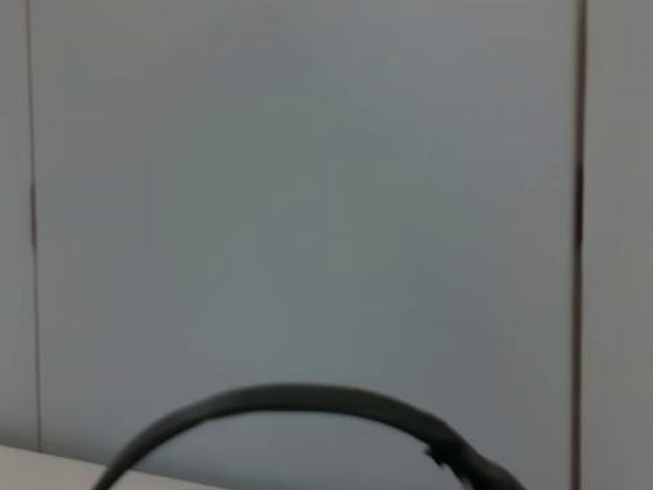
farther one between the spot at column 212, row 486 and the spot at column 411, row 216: The spot at column 212, row 486
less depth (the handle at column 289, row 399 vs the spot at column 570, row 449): The spot at column 570, row 449
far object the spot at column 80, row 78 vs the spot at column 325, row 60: The spot at column 80, row 78
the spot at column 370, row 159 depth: 481 mm
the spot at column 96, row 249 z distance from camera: 580 mm
